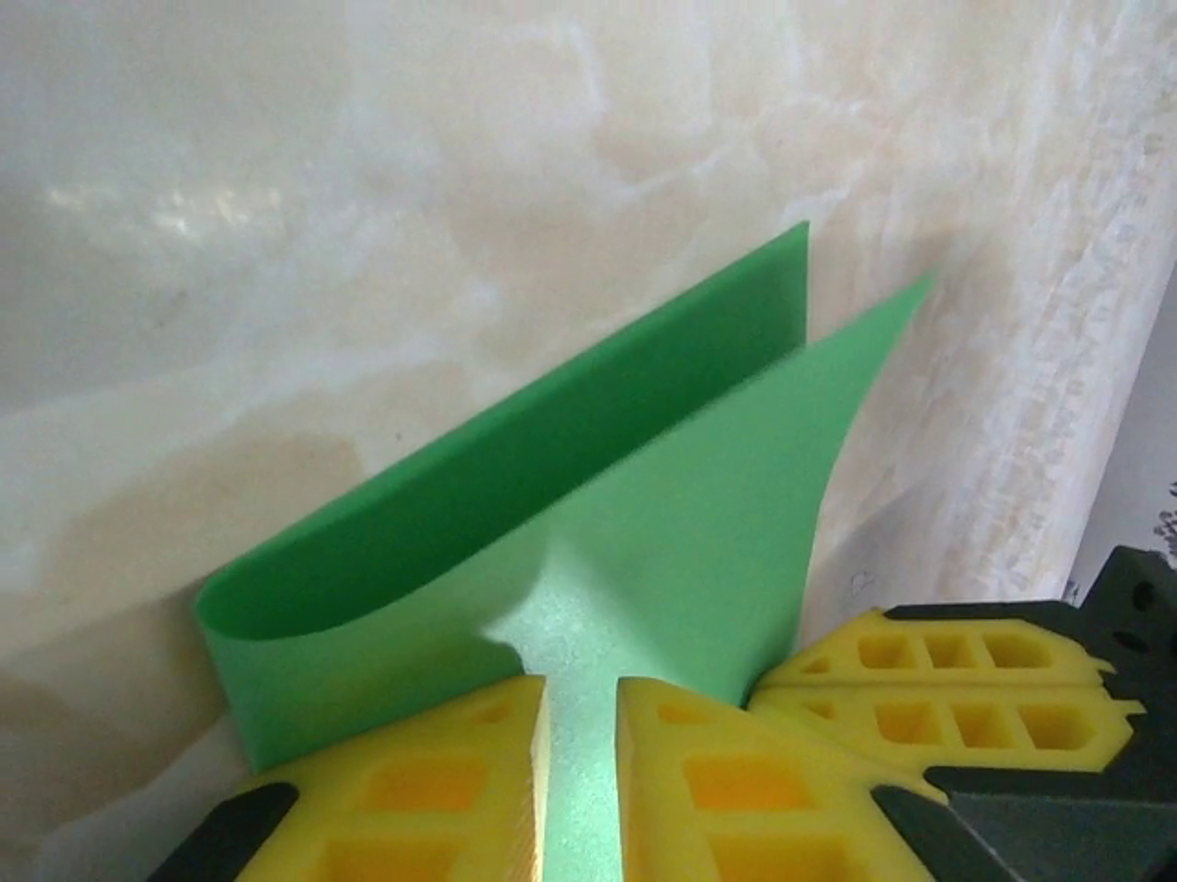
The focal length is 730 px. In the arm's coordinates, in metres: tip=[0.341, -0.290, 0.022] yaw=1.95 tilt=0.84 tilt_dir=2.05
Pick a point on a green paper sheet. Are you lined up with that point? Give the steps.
Green paper sheet: at (611, 528)
Spot straight below the gripper: (561, 697)
Gap right in the image ≈ 0.008 m
Gap up in the image ≈ 0.023 m
Image right, in the arm's axes = (cos(yaw), sin(yaw)) = (cos(1.95), sin(1.95)) = (-0.370, 0.929)
Image up, in the arm's axes = (-sin(yaw), cos(yaw)) = (-0.929, -0.370)
Move = gap right × image right + gap up × image up = 0.008 × (-0.370, 0.929) + 0.023 × (-0.929, -0.370) = (-0.024, -0.001) m
New position = tip + move = (0.341, -0.290) + (-0.024, -0.001) = (0.317, -0.291) m
Length of the move = √((-0.024)² + (-0.001)²) = 0.024 m
Lined up (within 0.02 m)? 0.024 ≥ 0.02, so no
